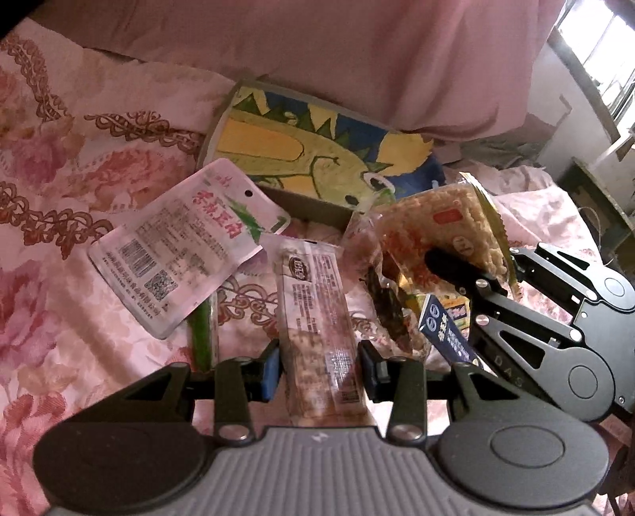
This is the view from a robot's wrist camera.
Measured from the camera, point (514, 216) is 497 mm away.
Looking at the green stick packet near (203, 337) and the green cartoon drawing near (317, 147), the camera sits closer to the green stick packet.
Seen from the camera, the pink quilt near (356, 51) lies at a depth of 482 mm.
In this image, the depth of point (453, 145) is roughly 625 mm.
